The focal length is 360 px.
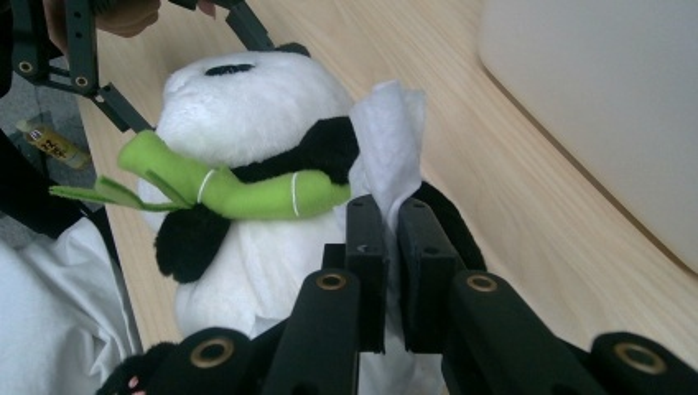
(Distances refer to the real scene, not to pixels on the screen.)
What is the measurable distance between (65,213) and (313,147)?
1.648ft

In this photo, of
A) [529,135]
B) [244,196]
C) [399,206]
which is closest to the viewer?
[399,206]

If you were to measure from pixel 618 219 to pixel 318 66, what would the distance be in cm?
21.4

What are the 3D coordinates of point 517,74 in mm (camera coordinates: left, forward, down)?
(-119, 251, -87)

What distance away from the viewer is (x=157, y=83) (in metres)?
0.333

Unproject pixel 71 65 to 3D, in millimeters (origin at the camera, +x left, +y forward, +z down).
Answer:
(141, 181, -68)

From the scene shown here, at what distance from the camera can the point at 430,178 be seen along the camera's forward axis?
26.1 cm

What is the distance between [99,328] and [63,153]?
1.025 m

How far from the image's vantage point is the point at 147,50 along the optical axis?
1.160ft

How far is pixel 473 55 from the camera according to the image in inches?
11.86

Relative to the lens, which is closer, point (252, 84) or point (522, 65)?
point (252, 84)

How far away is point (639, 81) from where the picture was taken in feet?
0.565

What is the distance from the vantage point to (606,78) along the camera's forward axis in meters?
0.187

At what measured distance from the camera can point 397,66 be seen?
0.306m

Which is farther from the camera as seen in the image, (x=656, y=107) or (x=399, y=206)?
(x=656, y=107)

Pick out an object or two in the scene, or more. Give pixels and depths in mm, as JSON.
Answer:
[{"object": "bamboo stalk", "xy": [247, 193], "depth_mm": 148}, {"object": "white tissue", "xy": [386, 139], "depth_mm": 97}]

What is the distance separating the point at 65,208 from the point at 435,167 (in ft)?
1.638

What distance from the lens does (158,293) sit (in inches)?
9.82
